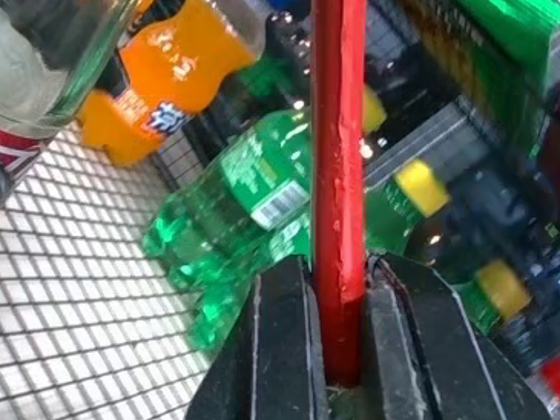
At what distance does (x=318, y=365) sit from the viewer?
0.069 metres

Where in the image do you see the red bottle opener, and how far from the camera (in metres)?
[341, 80], 0.087 metres

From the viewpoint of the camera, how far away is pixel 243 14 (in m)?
0.385

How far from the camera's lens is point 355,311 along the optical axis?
8.5 centimetres

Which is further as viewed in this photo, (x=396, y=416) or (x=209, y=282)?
(x=209, y=282)

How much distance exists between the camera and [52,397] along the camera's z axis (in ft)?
0.740

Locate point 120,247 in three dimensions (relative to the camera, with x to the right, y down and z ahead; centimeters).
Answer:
(-9.4, 2.2, 35.6)

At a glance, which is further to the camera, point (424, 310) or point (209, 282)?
point (209, 282)

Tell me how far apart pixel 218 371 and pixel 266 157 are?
0.963ft

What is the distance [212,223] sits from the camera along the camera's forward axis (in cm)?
36.9

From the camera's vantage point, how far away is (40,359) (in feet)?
0.762

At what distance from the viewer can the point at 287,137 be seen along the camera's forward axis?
0.363 meters

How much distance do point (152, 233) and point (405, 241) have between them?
154 millimetres

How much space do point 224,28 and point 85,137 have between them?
0.118 m

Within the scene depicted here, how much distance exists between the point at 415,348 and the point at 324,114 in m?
0.036

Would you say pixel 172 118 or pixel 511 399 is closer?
pixel 511 399

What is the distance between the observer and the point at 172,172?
49.3 cm

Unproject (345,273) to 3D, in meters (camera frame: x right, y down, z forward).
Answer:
(0.009, 0.009, 0.085)
